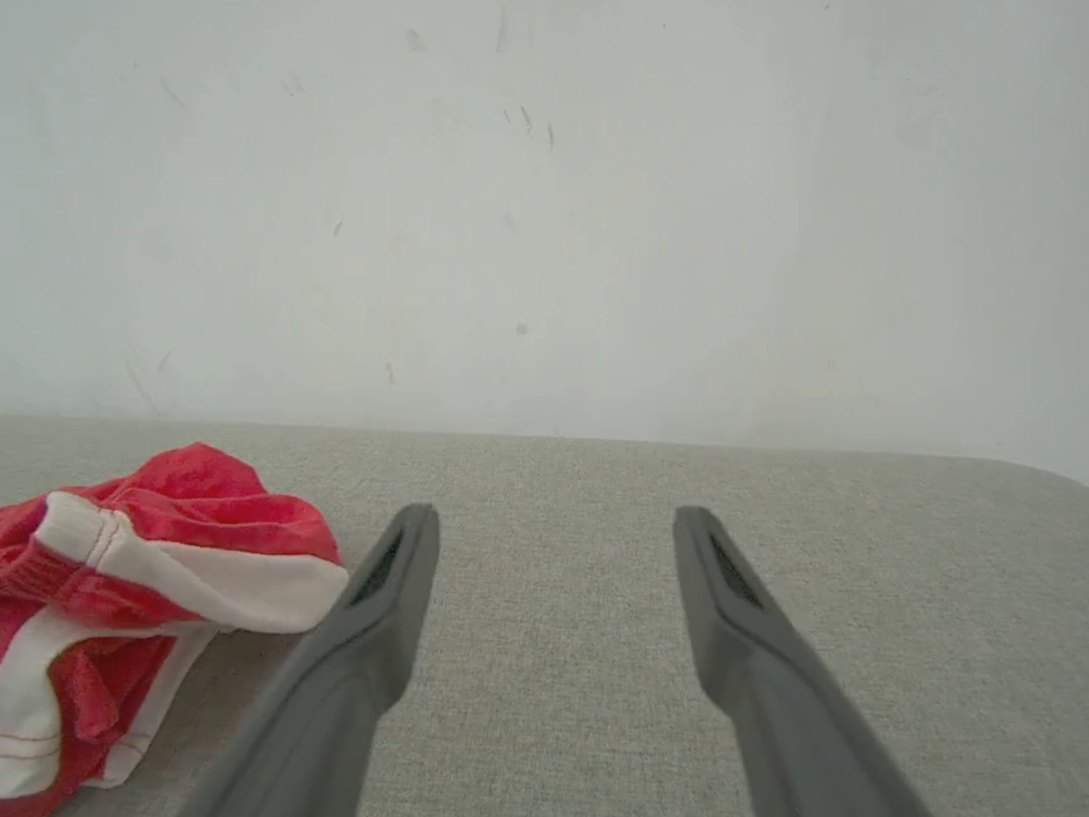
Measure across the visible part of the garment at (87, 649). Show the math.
Actual span: about 9.4 cm
Opposite edges: (16, 505), (140, 756)
Span in the image = sqrt((140 - 16)^2 + (756 - 505)^2) = 280 px
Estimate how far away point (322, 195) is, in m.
0.506
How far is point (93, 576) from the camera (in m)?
0.177
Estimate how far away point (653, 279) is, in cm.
51.3
